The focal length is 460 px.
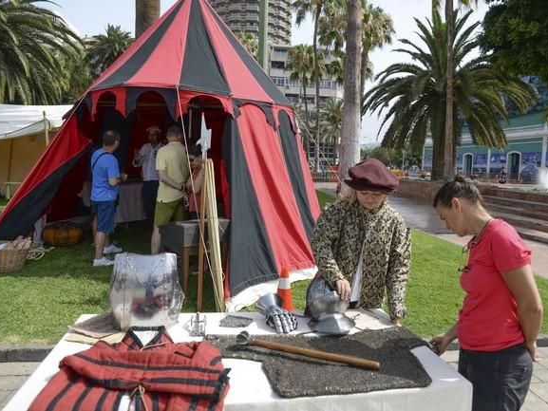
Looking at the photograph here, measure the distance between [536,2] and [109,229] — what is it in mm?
11377

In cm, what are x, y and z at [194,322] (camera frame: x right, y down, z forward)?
(-40, 59, 233)

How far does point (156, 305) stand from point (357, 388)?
3.33 feet

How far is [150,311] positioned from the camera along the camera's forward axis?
2193 millimetres

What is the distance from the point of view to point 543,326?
4.75 metres

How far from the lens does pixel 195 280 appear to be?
5.83m

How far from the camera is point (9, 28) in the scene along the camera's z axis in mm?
15986

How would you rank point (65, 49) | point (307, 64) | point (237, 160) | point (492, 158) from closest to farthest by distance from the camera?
point (237, 160)
point (65, 49)
point (307, 64)
point (492, 158)

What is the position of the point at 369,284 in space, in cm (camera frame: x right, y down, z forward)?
(55, 45, 260)

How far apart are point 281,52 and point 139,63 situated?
7280 cm

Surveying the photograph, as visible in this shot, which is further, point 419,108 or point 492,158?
point 492,158

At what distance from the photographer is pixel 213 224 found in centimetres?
472

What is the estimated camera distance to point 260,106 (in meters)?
5.88

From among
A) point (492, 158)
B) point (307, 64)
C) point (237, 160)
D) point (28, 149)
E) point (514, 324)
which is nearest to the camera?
point (514, 324)

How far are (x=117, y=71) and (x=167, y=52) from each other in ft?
2.19

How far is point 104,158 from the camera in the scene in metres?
5.86

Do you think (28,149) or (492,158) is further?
(492,158)

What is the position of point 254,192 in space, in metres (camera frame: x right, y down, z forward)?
(-0.24, -0.16, 5.44)

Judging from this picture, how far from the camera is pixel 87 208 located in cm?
842

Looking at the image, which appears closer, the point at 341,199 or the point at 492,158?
the point at 341,199

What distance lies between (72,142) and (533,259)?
26.3 feet

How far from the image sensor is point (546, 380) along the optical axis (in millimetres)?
3685

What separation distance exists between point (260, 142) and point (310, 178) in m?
1.54
